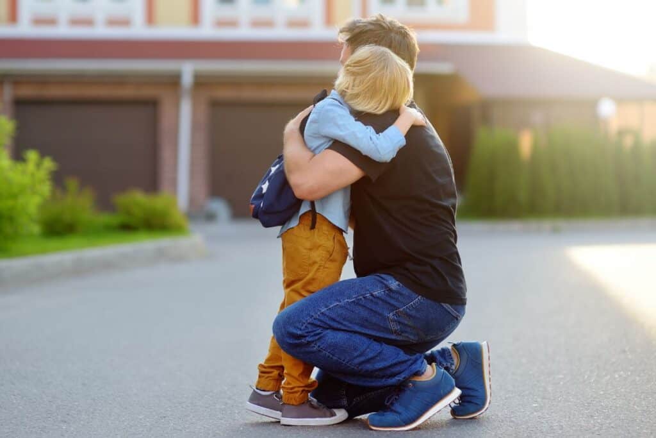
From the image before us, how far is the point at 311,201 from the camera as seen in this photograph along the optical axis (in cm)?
401

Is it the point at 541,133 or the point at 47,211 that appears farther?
the point at 541,133

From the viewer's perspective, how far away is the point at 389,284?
155 inches

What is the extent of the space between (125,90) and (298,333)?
19.7m

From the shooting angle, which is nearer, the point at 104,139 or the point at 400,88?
the point at 400,88

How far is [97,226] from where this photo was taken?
579 inches

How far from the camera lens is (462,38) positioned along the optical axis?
2394 centimetres

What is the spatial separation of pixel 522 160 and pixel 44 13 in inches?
452

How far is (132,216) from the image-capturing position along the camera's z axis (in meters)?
14.6

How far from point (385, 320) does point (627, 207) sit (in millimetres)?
18153

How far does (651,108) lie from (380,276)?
84.8ft

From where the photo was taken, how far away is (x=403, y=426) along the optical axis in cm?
399

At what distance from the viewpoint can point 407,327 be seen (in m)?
3.98

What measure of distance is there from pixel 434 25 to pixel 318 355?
21.1 m

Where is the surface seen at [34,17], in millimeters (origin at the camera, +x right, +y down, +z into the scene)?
(-6763, -4642, 23703)

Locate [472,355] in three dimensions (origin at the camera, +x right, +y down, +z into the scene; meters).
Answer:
(0.60, 0.57, 4.26)

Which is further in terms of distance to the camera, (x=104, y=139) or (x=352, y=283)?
(x=104, y=139)

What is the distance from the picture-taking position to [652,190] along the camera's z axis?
21.0 meters

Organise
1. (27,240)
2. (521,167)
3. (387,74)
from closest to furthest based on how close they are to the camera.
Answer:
(387,74)
(27,240)
(521,167)

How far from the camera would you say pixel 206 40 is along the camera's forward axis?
76.3ft

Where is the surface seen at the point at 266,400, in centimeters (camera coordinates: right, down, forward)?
(-25, 74, 417)

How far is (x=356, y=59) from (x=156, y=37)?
20239 mm

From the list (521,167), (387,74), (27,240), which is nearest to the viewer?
(387,74)
